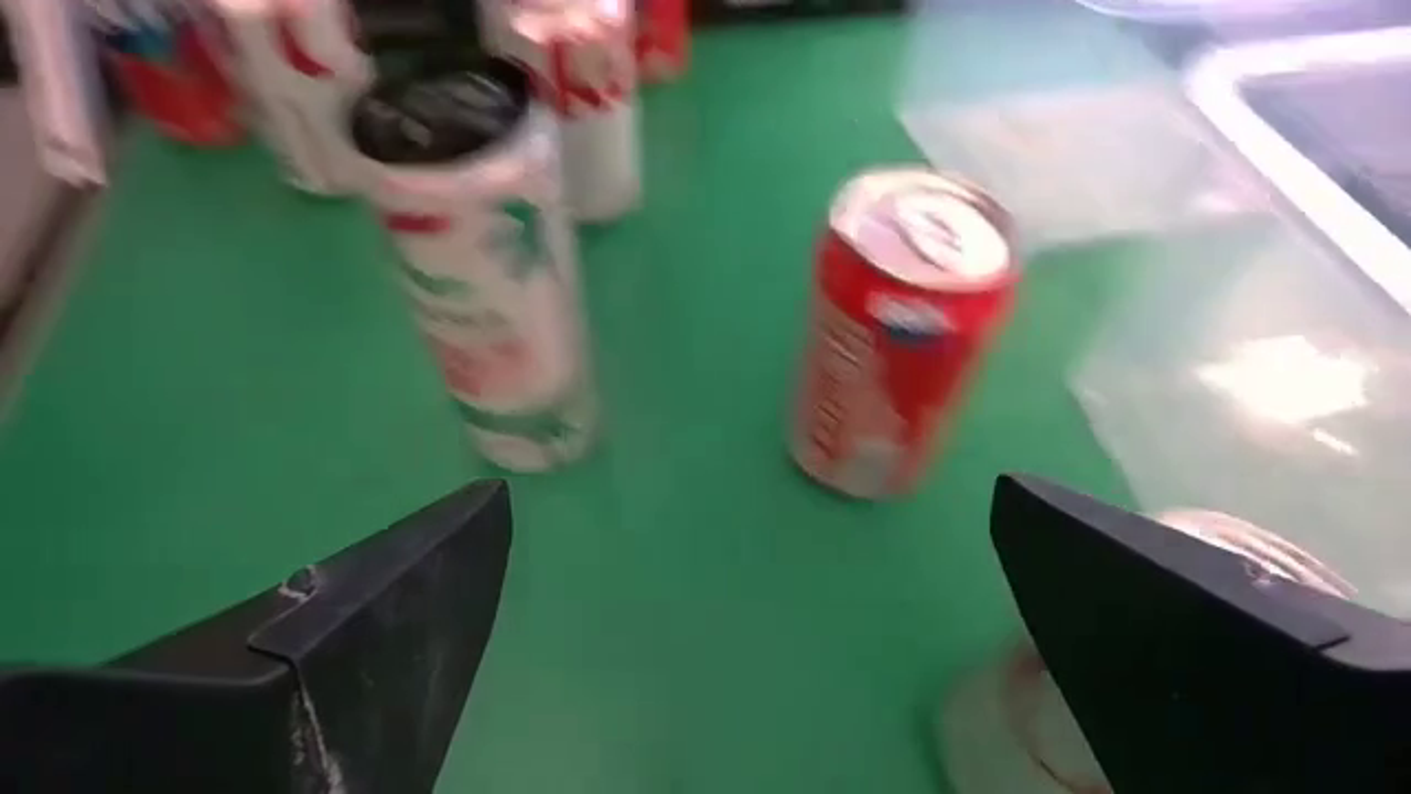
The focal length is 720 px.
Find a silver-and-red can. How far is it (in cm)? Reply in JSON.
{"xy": [918, 261], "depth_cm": 21.4}
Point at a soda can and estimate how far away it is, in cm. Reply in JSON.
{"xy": [453, 133], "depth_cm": 19.9}
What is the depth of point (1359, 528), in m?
0.209
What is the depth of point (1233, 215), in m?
0.219
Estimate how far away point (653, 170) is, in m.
0.430
